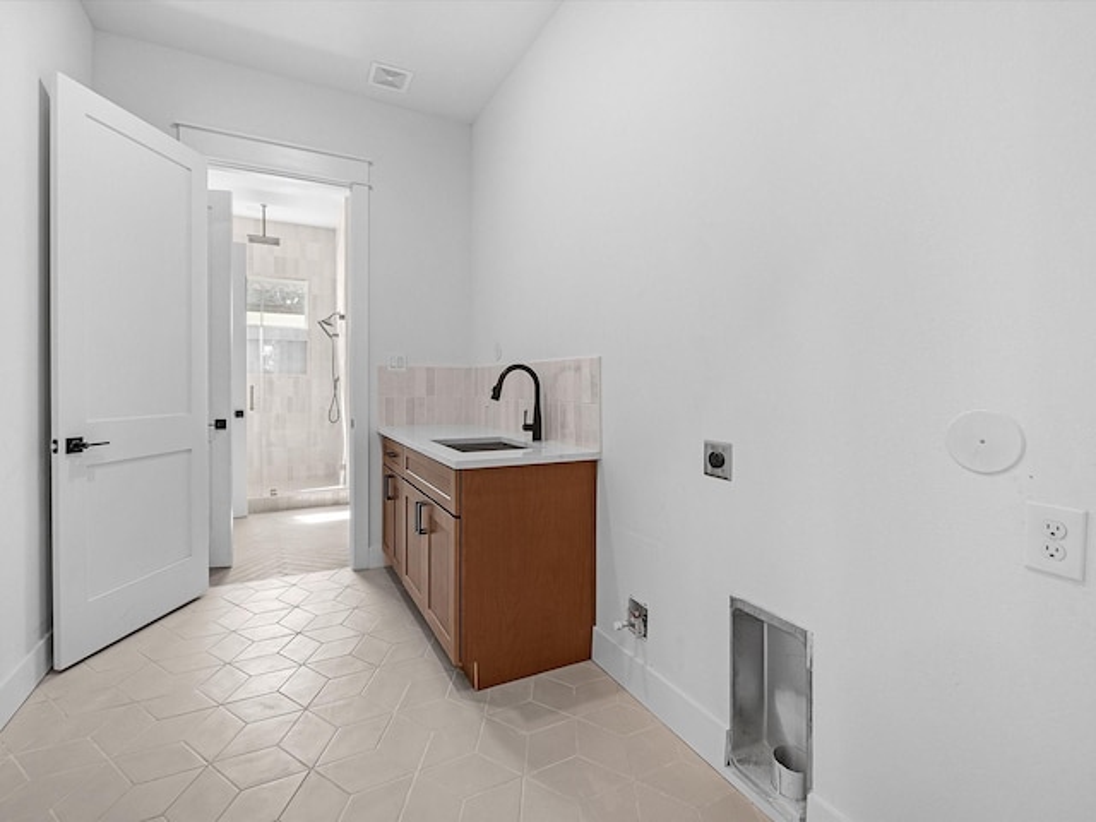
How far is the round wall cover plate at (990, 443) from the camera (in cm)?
102.3
